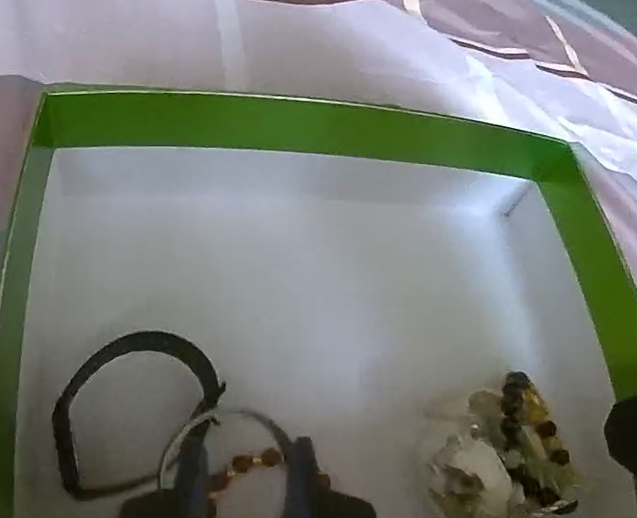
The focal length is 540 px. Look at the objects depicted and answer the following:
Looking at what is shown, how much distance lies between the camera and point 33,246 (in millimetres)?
194

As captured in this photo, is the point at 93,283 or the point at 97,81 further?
the point at 97,81

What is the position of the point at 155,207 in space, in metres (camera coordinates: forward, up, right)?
(0.268, 0.028, -0.083)

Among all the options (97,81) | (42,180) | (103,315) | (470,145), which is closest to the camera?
(42,180)

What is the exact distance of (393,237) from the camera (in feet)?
0.984

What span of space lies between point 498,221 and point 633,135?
269 millimetres

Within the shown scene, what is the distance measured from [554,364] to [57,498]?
263mm

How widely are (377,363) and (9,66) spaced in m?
0.303

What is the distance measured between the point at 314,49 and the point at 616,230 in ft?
0.863

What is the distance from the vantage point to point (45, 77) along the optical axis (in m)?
0.308

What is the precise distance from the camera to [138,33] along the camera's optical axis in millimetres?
355

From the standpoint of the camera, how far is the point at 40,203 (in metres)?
0.207

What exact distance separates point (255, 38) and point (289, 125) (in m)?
0.170

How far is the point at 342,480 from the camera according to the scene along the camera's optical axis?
0.716 feet

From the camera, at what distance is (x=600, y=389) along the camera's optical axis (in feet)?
0.821

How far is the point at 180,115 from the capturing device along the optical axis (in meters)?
0.230

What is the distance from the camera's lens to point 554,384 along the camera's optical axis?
27.6 centimetres

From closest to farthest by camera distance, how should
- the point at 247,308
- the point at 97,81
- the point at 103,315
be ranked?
the point at 103,315 < the point at 247,308 < the point at 97,81

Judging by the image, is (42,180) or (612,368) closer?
(42,180)

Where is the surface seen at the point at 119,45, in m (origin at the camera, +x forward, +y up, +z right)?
(0.344, 0.156, -0.135)

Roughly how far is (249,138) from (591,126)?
0.356 m

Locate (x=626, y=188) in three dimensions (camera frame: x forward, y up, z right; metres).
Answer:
(0.388, 0.063, 0.254)

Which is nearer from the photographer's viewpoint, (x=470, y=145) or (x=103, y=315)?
(x=103, y=315)
